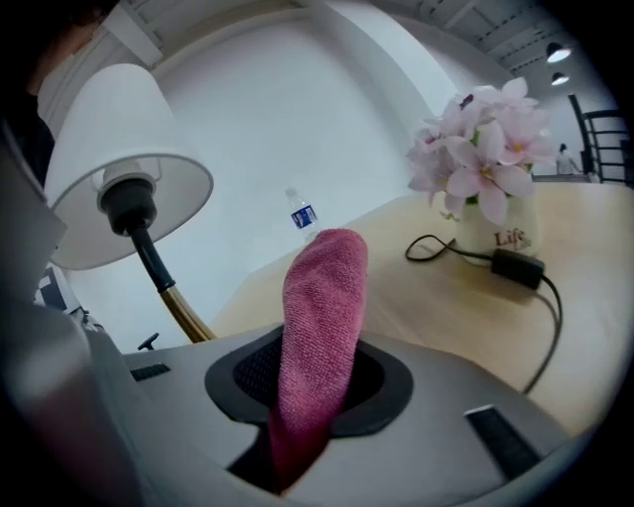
<question>Order point (241, 310) and point (324, 293) by distance to the camera: which is closest?</question>
<answer>point (324, 293)</answer>
<question>Order point (411, 303) and the cloth at (322, 317) by distance to the camera: which is closest?</question>
<answer>the cloth at (322, 317)</answer>
<question>Order point (402, 182) and point (343, 305) by distance to the camera: which is closest?</question>
<answer>point (343, 305)</answer>
<question>Order point (326, 256) and point (375, 172) by distance to the camera: which is closest?</question>
<answer>point (326, 256)</answer>
